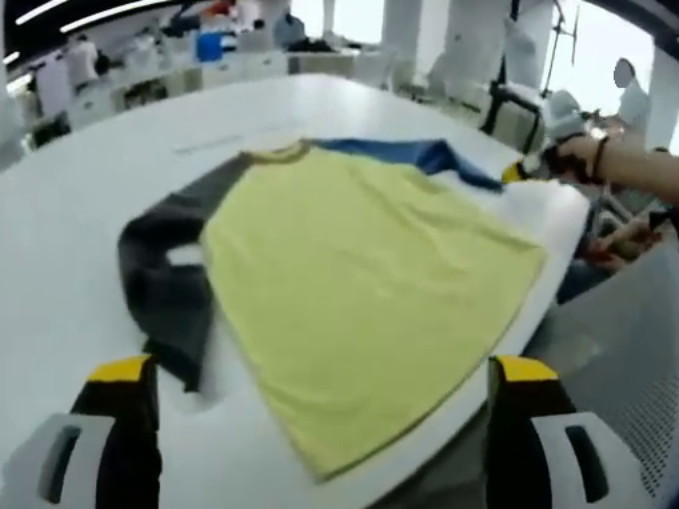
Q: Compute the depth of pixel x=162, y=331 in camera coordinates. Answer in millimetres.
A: 185 millimetres
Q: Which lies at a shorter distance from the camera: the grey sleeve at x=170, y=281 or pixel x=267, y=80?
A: The grey sleeve at x=170, y=281
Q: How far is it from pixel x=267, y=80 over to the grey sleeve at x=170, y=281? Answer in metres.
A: 1.040 metres
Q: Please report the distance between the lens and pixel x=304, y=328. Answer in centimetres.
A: 22.1 centimetres
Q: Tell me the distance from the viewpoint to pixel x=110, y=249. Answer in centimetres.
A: 25.7 centimetres
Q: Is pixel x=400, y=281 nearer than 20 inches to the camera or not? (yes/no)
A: Yes
